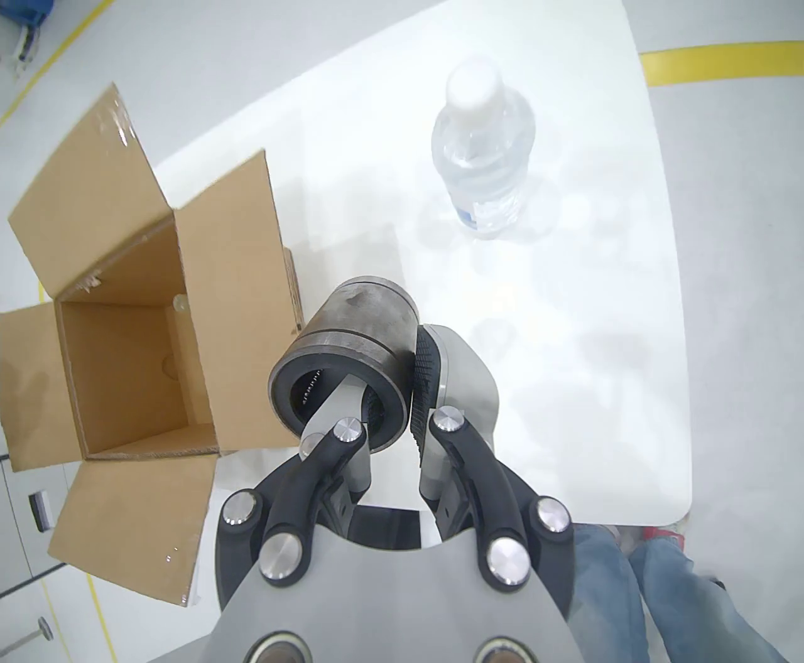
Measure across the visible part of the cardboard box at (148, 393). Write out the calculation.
True span: about 38.0 cm
Endpoints: (141, 592), (156, 181)
Span in pixels = sqrt((156 - 141)^2 + (592 - 181)^2) = 411 px
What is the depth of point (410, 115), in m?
0.351
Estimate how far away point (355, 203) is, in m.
0.388
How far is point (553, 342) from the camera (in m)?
0.312
